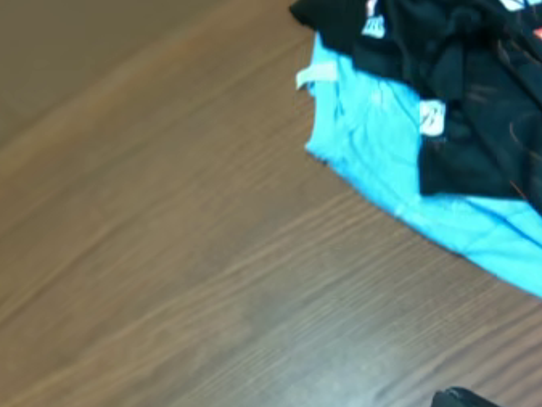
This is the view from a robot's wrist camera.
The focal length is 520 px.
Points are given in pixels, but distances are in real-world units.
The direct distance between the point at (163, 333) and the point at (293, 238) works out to fifteen centimetres.
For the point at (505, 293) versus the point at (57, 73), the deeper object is the point at (57, 73).
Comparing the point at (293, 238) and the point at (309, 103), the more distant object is the point at (309, 103).
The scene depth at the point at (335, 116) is fifty-five centimetres.
